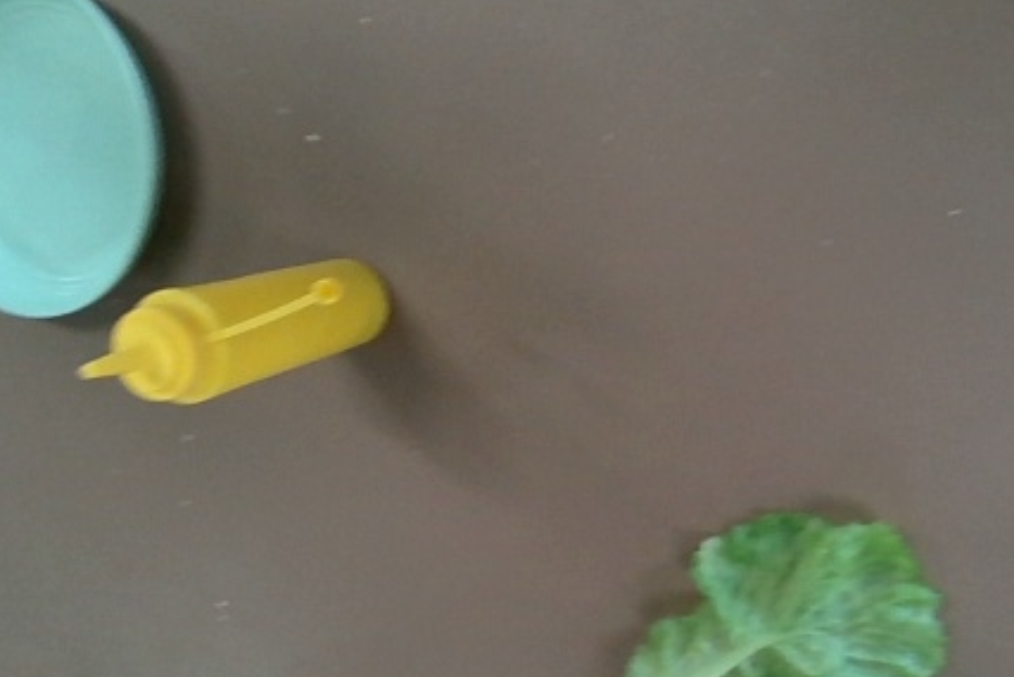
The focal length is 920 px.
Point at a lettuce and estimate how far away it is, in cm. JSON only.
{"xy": [815, 602], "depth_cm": 43.1}
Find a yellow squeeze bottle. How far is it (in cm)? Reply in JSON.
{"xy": [193, 345], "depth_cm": 35.8}
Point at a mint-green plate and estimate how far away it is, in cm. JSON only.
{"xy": [20, 127], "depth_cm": 54.4}
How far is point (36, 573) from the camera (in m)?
0.622
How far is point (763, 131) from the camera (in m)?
0.414
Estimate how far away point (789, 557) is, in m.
0.447
